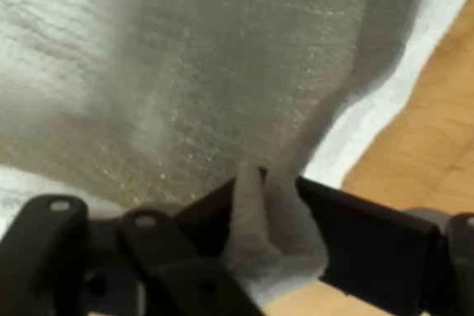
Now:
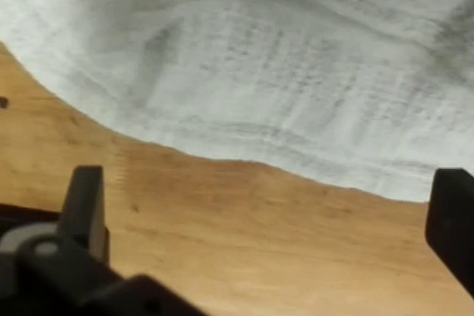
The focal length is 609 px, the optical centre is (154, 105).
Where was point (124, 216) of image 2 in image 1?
out of view
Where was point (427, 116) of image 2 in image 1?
hidden
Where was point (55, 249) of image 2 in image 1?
on the gripper
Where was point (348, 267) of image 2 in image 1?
hidden
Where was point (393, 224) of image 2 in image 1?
hidden
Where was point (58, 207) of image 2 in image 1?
out of view
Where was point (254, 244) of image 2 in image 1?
out of view
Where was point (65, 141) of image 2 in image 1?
out of view
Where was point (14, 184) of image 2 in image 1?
out of view
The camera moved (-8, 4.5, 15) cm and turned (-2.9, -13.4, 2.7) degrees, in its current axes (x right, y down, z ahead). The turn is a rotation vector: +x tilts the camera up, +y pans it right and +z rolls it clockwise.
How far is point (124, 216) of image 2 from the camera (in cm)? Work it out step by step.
Same point in image 1: out of view, so can't triangulate
Depth by eye ≈ 28.6 cm
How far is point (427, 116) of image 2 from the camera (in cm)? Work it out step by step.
Same point in image 1: hidden, so can't triangulate
Depth by eye ≈ 21.1 cm
